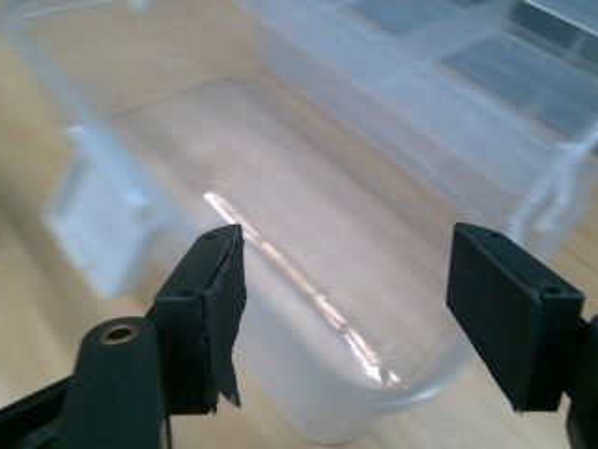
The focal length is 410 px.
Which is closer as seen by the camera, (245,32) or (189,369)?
(189,369)

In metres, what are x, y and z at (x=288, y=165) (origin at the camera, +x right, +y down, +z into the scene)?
(-0.008, -0.048, 0.334)

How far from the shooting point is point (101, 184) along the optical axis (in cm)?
20.4

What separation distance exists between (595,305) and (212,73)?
38.0 cm

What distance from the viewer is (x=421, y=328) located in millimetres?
256

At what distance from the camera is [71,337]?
9.10 inches

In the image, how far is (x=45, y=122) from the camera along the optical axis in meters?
0.334

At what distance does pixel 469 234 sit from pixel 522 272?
0.018m

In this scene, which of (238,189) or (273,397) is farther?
(238,189)

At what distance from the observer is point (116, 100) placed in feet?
1.185

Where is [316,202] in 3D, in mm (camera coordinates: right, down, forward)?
(14, -16, 312)

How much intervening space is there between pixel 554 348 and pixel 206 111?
34.5 cm

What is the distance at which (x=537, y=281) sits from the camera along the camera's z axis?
0.072 metres

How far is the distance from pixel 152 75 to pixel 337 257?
256 millimetres

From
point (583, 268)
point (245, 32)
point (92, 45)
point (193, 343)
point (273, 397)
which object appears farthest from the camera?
point (245, 32)

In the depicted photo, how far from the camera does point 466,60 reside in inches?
17.75

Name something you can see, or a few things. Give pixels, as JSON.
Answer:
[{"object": "clear box", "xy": [311, 214]}]

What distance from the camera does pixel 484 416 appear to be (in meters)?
0.227
